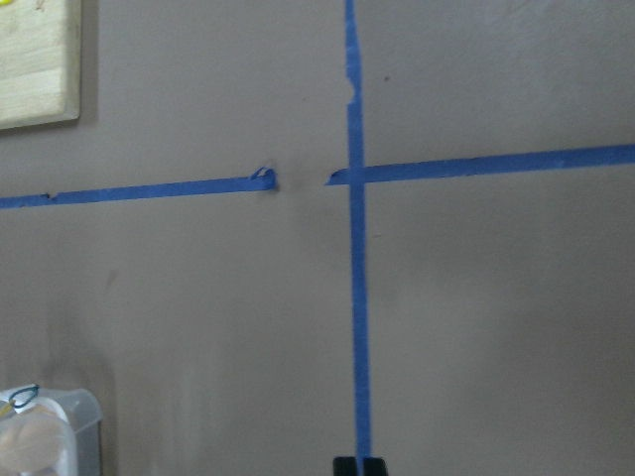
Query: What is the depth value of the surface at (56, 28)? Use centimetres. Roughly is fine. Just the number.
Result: 36
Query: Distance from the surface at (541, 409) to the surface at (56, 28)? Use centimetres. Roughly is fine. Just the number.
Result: 43
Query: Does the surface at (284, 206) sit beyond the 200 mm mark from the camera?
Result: yes
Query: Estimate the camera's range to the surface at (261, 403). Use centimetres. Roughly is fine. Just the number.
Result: 30
